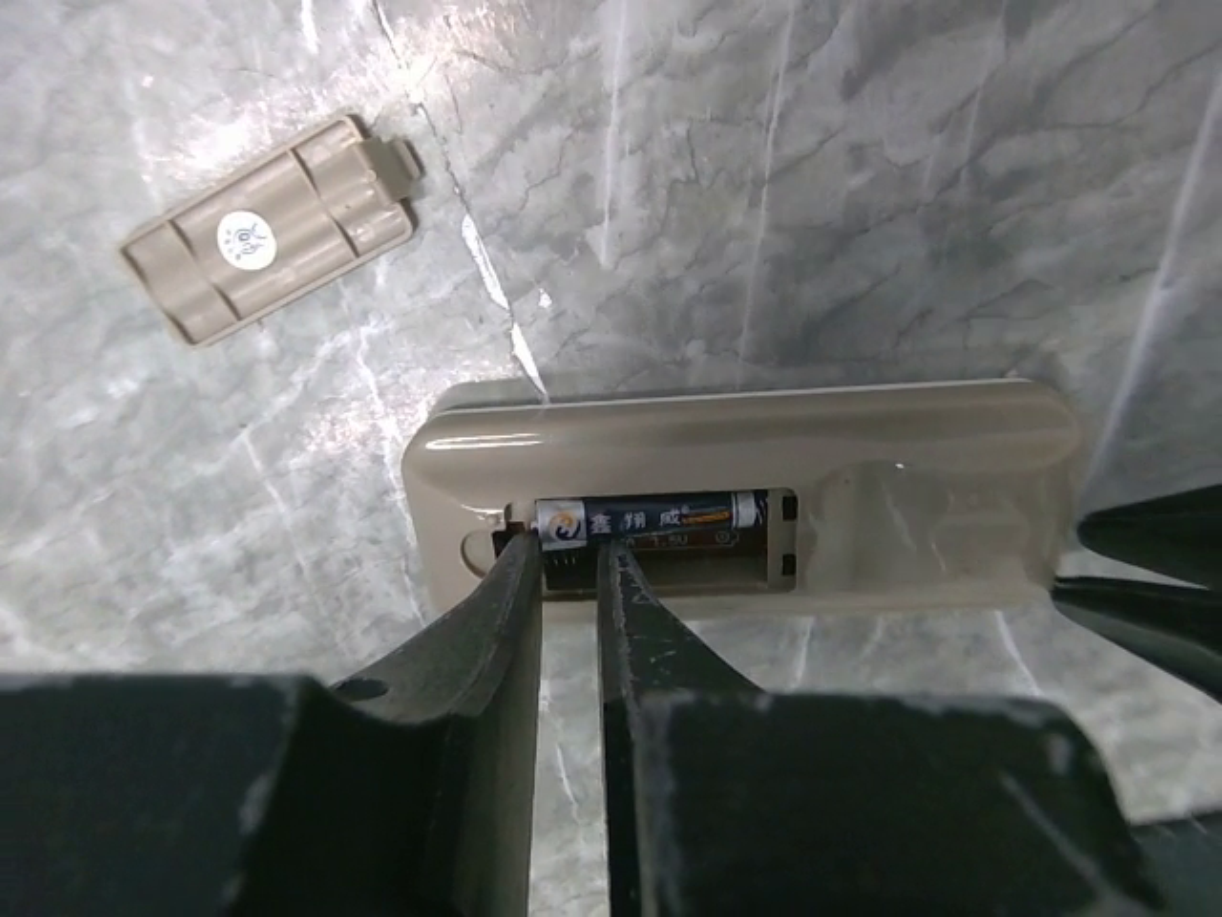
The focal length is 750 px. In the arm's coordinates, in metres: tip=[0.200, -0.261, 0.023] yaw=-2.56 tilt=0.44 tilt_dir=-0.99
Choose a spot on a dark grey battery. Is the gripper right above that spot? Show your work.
Dark grey battery: at (569, 524)
Spot straight below the gripper: (578, 552)
Gap right in the picture ≈ -0.001 m
Gap up in the picture ≈ 0.007 m
Picture right, in the arm's axes = (cos(yaw), sin(yaw)) = (cos(-2.56), sin(-2.56)) = (-0.836, -0.549)
Picture up, in the arm's axes = (-sin(yaw), cos(yaw)) = (0.549, -0.836)
Move = gap right × picture right + gap up × picture up = -0.001 × (-0.836, -0.549) + 0.007 × (0.549, -0.836) = (0.005, -0.005) m
Goal = tip + move = (0.200, -0.261) + (0.005, -0.005) = (0.205, -0.266) m
Distance to move = √(0.005² + (-0.005)²) = 0.007 m
Lined up (within 0.02 m)? 0.007 < 0.02, so yes
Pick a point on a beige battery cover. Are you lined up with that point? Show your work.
Beige battery cover: at (316, 209)
Spot straight below the gripper: (578, 552)
Gap right in the picture ≈ -0.050 m
Gap up in the picture ≈ 0.064 m
Picture right, in the arm's axes = (cos(yaw), sin(yaw)) = (cos(-2.56), sin(-2.56)) = (-0.836, -0.549)
Picture up, in the arm's axes = (-sin(yaw), cos(yaw)) = (0.549, -0.836)
Move = gap right × picture right + gap up × picture up = -0.050 × (-0.836, -0.549) + 0.064 × (0.549, -0.836) = (0.077, -0.026) m
Goal = tip + move = (0.200, -0.261) + (0.077, -0.026) = (0.277, -0.287) m
Distance to move = √(0.077² + (-0.026)²) = 0.081 m
Lined up (within 0.02 m)? 0.081 ≥ 0.02, so no
